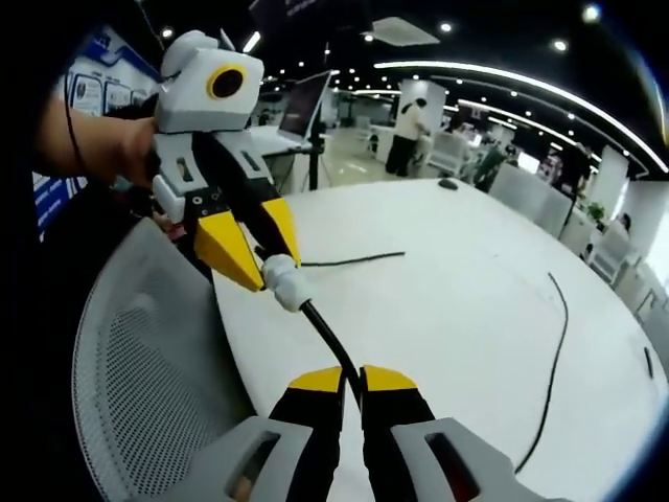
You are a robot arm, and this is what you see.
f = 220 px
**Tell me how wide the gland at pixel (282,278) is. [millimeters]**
19

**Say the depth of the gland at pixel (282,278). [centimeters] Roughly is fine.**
11

